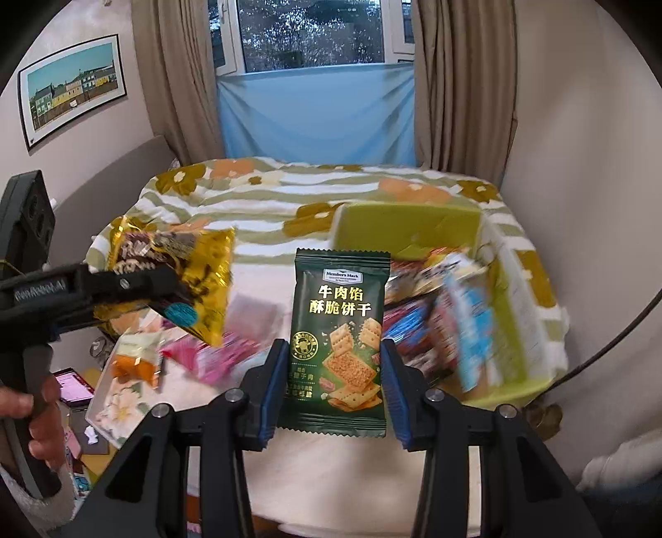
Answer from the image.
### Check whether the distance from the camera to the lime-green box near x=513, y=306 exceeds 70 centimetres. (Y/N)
N

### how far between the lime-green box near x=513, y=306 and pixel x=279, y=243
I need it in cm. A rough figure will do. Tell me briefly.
Straight line: 73 centimetres.

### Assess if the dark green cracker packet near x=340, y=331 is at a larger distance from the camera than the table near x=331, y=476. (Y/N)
N

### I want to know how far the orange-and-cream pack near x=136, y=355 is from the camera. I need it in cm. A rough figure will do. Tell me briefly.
Roughly 31 centimetres.

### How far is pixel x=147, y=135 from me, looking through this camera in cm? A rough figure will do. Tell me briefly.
The depth is 115 centimetres.

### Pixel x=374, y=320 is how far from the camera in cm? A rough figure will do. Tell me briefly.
Close to 12 centimetres.

